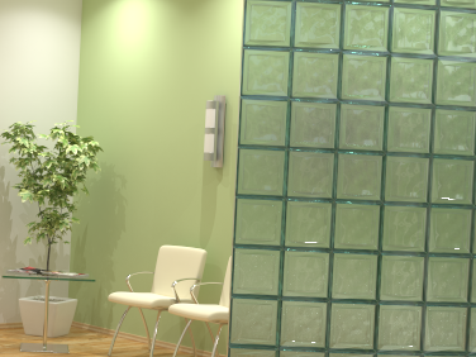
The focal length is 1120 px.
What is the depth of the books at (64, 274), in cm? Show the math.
Opposite edges: (41, 274), (87, 275)
True size: about 36.8 cm
Size in pixels = sqrt((87 - 41)^2 + (275 - 274)^2) = 46 px
Depth = focal length * true size / size in pixels = 1120 * 36.8 / 46 = 896.0 cm
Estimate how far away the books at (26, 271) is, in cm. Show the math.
Opposite edges: (6, 271), (50, 272)
True size: about 35.6 cm
Size in pixels = sqrt((50 - 6)^2 + (272 - 271)^2) = 44 px
Depth = focal length * true size / size in pixels = 1120 * 35.6 / 44 = 906.2 cm
